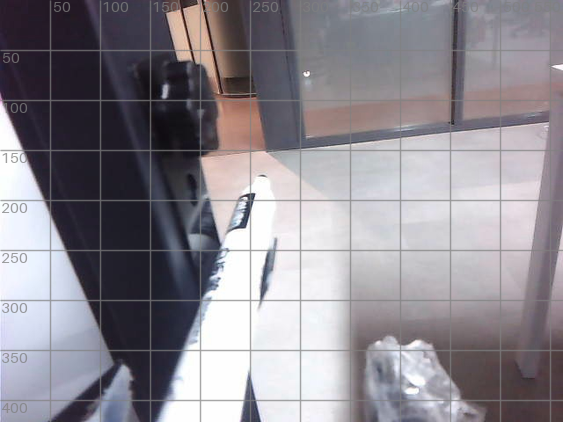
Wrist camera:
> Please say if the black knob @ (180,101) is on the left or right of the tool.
The side of the gripper that the black knob @ (180,101) is on is the left.
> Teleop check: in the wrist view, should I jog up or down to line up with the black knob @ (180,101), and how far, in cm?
Measured in the wrist cam image, the black knob @ (180,101)'s vertical distance from the end effector's aim line is 5.6 centimetres up.
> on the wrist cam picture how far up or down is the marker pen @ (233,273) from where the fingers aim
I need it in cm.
In the gripper's frame, the marker pen @ (233,273) sits relative to its pointing line, up or down, at 1.0 centimetres up.
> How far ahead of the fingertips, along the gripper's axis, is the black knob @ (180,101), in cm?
The along-axis distance from the fingertips to the black knob @ (180,101) works out to 2.5 centimetres.
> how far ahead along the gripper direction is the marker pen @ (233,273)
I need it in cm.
The remaining forward travel before the fingers are even with the marker pen @ (233,273) is 2.1 centimetres.
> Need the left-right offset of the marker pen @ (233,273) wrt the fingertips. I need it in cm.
The left/right displacement of the marker pen @ (233,273) relative to the tool tip is 0.6 centimetres left.
